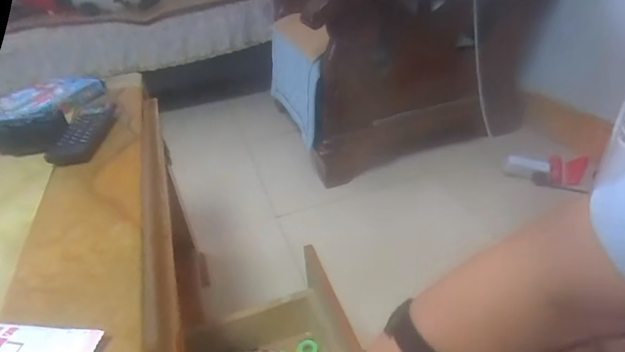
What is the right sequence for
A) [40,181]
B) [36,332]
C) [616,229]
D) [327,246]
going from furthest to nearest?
[327,246], [40,181], [36,332], [616,229]

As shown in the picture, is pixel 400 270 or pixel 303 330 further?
pixel 400 270

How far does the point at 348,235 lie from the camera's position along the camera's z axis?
3.927 feet

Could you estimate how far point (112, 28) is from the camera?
133.0 cm

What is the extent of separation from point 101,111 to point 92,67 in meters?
0.98

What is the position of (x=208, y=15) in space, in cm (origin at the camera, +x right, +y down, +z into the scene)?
(-36.0, -55.2, 134.3)

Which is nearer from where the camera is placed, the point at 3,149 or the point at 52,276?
the point at 52,276

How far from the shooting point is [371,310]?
4.240 feet

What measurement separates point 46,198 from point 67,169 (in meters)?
0.06

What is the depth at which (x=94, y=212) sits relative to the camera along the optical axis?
374 millimetres

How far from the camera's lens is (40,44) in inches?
51.96

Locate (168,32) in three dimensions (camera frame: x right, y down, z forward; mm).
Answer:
(-503, -499, 1356)

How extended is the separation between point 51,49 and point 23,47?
3.50 inches

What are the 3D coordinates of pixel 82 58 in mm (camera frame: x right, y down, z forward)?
(-786, -402, 1330)

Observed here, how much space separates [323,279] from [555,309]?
11.55 inches

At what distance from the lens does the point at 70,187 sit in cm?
41.2

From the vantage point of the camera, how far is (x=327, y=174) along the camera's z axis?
1.23 metres

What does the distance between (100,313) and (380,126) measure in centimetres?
102.6

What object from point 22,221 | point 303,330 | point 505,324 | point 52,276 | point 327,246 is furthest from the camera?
point 327,246

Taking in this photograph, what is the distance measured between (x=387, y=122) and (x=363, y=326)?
2.216ft

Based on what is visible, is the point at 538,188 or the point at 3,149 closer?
the point at 3,149

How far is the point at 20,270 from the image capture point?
1.047 ft

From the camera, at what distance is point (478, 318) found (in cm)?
28.6
